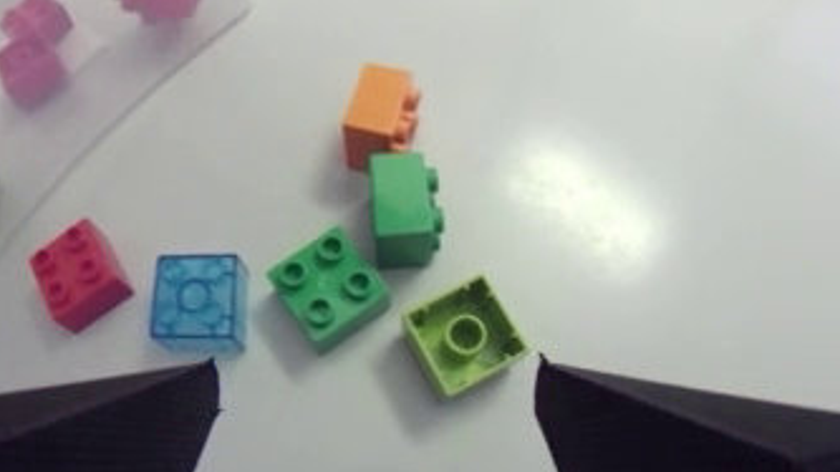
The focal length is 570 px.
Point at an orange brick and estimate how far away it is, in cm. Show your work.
Location: (379, 119)
Opposite edges: (345, 113), (414, 127)
Size in the image = sqrt((414 - 345)^2 + (127 - 113)^2) = 70 px
Real size: about 2.7 cm
Depth = focal length * real size / size in the image = 570 * 2.7 / 70 = 22.0 cm
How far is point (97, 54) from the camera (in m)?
0.210
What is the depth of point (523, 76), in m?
0.254
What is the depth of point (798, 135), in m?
0.241
